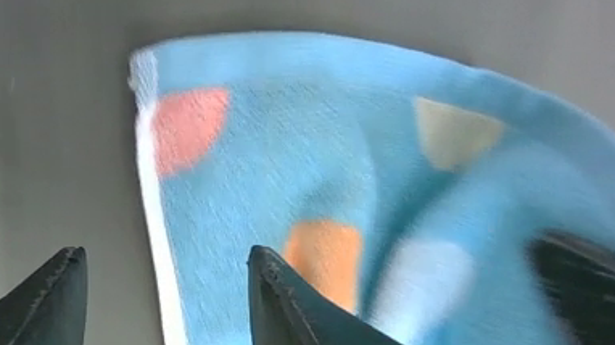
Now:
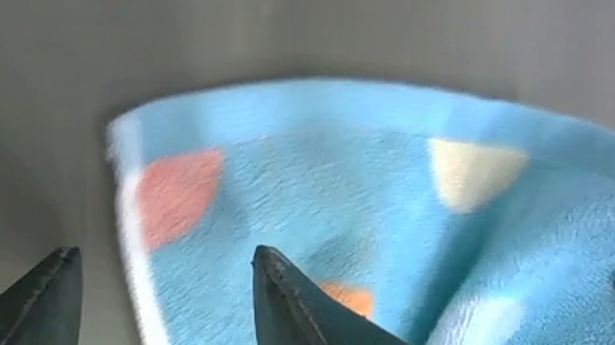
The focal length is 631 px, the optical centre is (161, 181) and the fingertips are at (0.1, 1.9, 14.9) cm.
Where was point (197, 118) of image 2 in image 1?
[209, 58]
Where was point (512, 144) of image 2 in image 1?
[491, 110]
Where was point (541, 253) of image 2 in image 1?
[496, 210]
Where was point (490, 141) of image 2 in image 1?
[471, 105]
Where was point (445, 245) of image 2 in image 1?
[420, 196]
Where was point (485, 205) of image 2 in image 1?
[462, 164]
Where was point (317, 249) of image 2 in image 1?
[312, 190]
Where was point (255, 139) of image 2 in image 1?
[259, 81]
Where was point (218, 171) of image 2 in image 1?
[225, 108]
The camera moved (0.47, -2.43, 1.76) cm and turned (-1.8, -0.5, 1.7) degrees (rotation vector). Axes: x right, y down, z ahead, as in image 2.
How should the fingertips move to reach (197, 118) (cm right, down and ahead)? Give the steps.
Same point in image 1: (209, 58)
Lens distortion: small
With the camera's turn undone = (209, 58) rotated by (1.8, 0.5, -1.7) degrees = (211, 36)
Shift in y = 36 - 118 = -82 px
Pixels from centre = 36 - 181 = -145 px
Depth = (focal length * move down - pixels from centre * move ahead) / shift = (631 * (-2.43) - (-145) * 1.76) / (-82) = (-1533.33 - (-255.2)) / (-82) = -1278.13 / (-82) = 15.6 cm
Right of the camera = (x - centre x) * depth / focal length = (197 - 161) * 15.6 / 631 = 0.9 cm
Down from the camera = (y - centre y) * depth / focal length = (118 - 181) * 15.6 / 631 = -1.6 cm
From the fingertips = (right, down, depth) - fingertips = (0.9, -1.6, 15.6) - (0.1, 1.9, 14.9) = (0.8, -3.5, 0.7) cm
If I closed now, would that point be between the fingertips? no
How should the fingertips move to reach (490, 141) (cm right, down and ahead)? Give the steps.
Same point in image 1: (471, 105)
Lens distortion: small
With the camera's turn undone = (471, 105) rotated by (1.8, 0.5, -1.7) degrees = (477, 75)
Shift in y = 75 - 141 = -66 px
Pixels from centre = 75 - 181 = -106 px
Depth = (focal length * move down - pixels from centre * move ahead) / shift = (631 * (-2.43) - (-106) * 1.76) / (-66) = (-1533.33 - (-186.56)) / (-66) = -1346.77 / (-66) = 20.4 cm
Right of the camera = (x - centre x) * depth / focal length = (490 - 161) * 20.4 / 631 = 10.6 cm
Down from the camera = (y - centre y) * depth / focal length = (141 - 181) * 20.4 / 631 = -1.3 cm
From the fingertips = (right, down, depth) - fingertips = (10.6, -1.3, 20.4) - (0.1, 1.9, 14.9) = (10.5, -3.2, 5.5) cm
If I closed now, would that point be between the fingertips? no
